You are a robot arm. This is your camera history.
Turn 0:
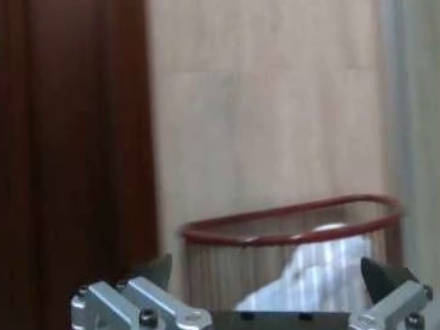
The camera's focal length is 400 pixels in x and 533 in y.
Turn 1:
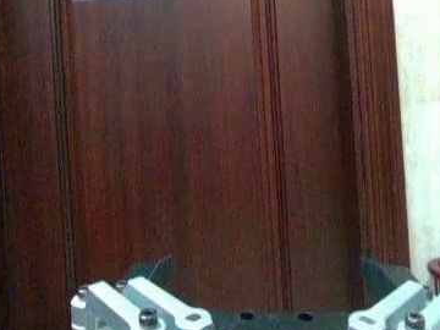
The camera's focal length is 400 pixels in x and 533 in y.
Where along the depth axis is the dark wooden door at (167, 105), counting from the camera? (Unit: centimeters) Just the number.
79.1

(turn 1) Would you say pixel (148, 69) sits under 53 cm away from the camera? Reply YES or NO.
NO

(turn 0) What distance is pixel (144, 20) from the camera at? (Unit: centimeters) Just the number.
66.3

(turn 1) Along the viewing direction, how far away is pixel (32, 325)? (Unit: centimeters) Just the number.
81.6

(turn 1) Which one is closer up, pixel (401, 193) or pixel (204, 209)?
pixel (401, 193)

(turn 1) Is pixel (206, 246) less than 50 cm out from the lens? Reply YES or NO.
NO

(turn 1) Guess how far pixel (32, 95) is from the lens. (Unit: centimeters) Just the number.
80.6

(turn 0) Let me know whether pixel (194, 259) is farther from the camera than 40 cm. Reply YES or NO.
YES

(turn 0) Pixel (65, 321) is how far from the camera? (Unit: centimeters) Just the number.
73.8

